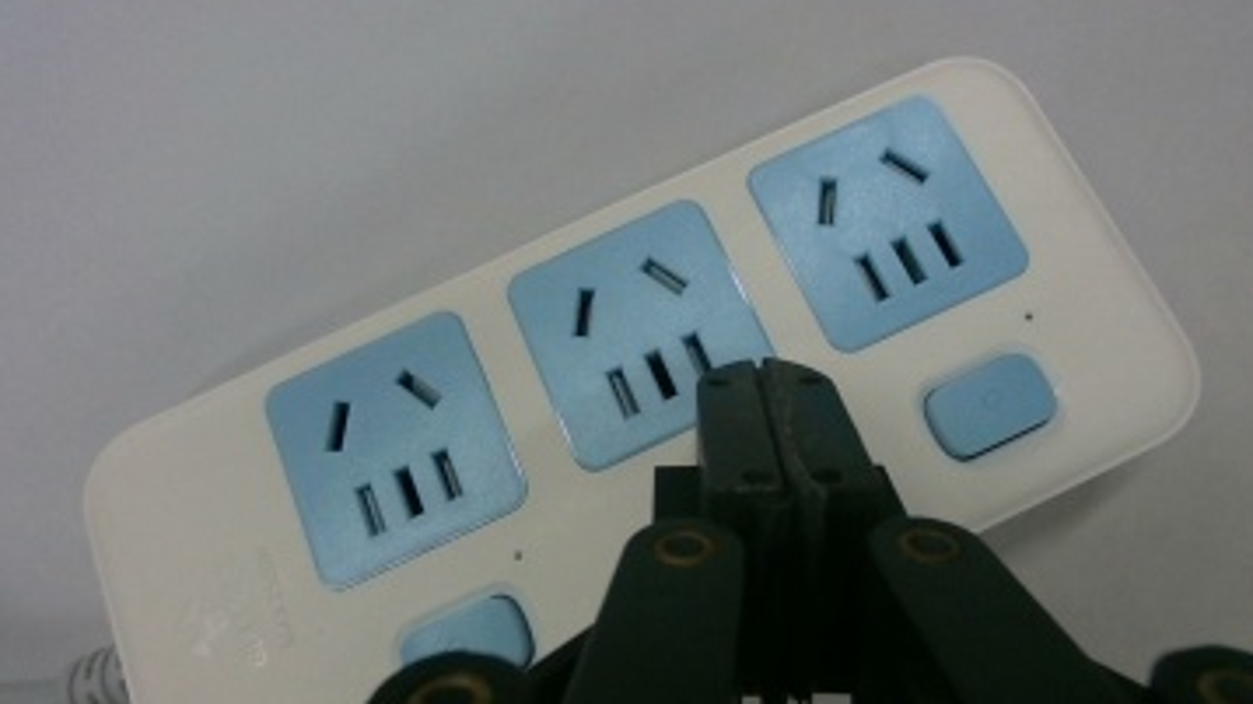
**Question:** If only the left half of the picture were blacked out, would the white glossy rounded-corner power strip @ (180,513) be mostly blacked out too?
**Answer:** Yes.

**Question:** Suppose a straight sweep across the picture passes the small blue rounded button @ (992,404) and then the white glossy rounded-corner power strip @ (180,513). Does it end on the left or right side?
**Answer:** Left.

